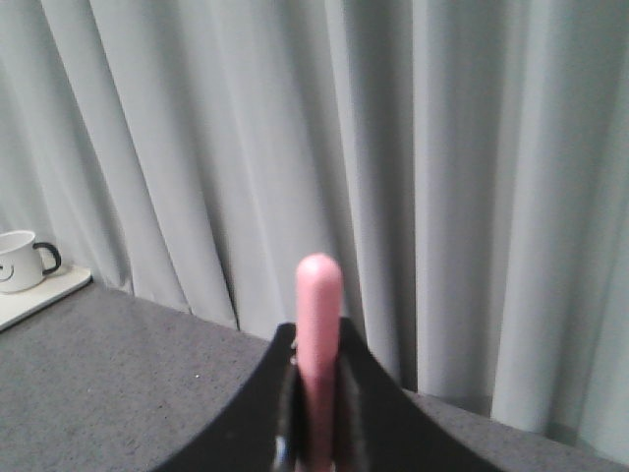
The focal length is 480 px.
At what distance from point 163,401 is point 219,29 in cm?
44.3

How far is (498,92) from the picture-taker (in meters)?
0.444

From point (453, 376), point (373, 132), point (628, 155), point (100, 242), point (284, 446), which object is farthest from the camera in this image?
point (100, 242)

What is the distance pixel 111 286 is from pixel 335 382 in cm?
86.1

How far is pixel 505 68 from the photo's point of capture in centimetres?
43.2

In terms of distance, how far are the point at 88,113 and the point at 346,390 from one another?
26.83 inches

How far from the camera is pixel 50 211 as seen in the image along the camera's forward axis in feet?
2.905

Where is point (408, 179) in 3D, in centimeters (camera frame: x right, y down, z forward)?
(10.4, -4.8, 51.8)

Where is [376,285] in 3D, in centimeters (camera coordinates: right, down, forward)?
(7.6, 7.0, 55.9)

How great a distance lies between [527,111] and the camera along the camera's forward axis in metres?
0.402

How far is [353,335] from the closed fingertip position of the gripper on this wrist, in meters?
0.017

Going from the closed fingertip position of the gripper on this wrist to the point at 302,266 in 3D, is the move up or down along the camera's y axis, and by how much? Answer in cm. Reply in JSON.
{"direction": "up", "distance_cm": 2.4}

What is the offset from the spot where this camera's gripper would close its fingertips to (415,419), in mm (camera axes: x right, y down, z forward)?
(12, -3, -44)

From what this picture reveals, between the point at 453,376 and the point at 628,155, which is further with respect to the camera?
the point at 453,376

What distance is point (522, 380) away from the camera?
0.501 meters

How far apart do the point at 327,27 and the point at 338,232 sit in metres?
0.227

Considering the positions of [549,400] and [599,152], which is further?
[549,400]

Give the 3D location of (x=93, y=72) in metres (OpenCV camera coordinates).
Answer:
(-0.278, -0.195, 0.624)

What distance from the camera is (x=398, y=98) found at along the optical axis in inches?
19.28

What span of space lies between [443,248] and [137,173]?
1.419ft

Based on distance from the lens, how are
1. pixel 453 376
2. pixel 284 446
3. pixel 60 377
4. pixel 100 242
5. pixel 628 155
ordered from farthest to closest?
pixel 100 242 > pixel 60 377 > pixel 453 376 > pixel 628 155 > pixel 284 446

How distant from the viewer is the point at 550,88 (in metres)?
0.380

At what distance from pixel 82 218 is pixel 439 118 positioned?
62.5 centimetres

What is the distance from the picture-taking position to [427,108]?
17.44 inches

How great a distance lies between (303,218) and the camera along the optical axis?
561 millimetres

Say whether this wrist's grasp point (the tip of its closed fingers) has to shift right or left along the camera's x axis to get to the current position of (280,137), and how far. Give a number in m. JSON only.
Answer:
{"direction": "left", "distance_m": 0.036}

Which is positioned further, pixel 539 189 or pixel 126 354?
pixel 126 354
